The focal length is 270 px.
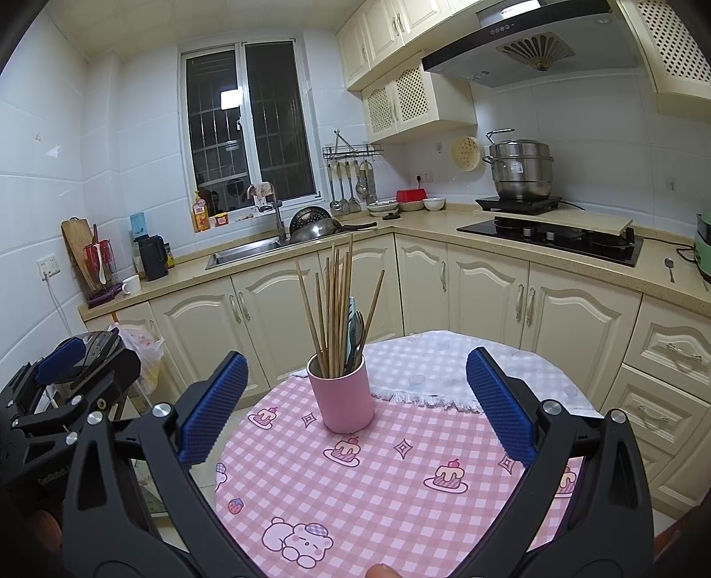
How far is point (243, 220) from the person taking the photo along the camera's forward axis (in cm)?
166.6

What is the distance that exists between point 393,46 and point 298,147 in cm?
96.6

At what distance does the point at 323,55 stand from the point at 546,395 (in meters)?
2.25

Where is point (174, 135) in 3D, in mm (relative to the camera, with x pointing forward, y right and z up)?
(1286, -1162, 871)

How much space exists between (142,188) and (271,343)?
1253 mm

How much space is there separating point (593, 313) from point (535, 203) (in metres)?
0.46

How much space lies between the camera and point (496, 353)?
461mm

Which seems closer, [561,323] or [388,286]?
[561,323]

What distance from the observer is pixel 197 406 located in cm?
7.0

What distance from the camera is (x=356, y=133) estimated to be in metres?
1.83

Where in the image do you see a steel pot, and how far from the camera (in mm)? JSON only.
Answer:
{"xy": [520, 169], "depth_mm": 881}

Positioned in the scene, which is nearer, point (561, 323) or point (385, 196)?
point (561, 323)

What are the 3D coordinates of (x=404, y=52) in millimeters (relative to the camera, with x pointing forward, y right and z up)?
(1125, 252, 1210)

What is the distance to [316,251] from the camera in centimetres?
130.9

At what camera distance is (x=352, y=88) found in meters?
1.68

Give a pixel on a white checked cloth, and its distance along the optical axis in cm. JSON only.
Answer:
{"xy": [449, 369], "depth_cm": 45.3}

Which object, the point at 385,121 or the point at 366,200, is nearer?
the point at 385,121

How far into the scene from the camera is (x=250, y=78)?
1474 millimetres

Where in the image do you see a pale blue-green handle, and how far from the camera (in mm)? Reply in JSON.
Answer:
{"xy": [352, 304], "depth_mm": 405}

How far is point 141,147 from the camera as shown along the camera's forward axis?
1175mm
